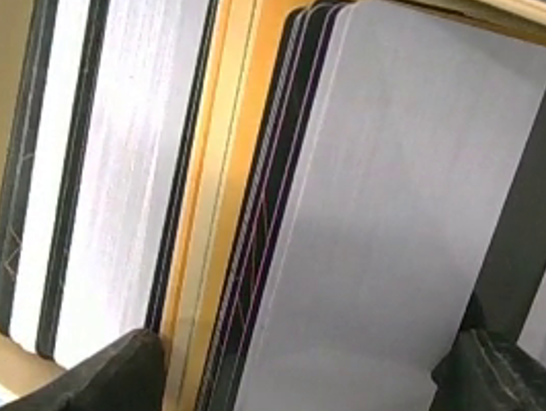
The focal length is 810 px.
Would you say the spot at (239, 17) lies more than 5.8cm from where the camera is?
yes
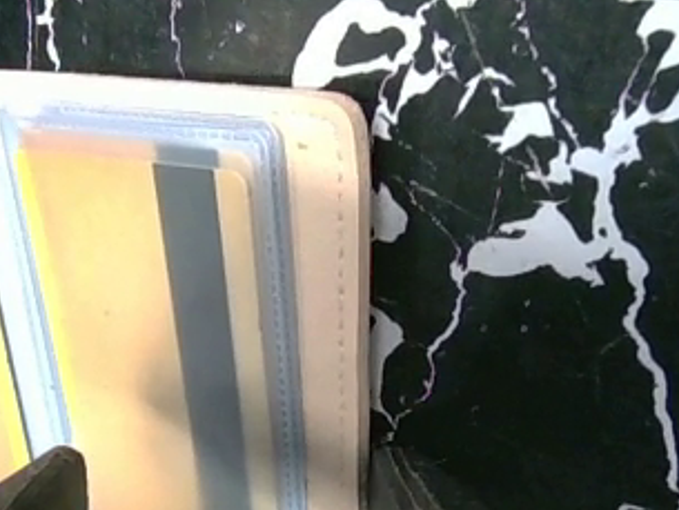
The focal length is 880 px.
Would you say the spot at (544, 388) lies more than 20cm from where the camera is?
no
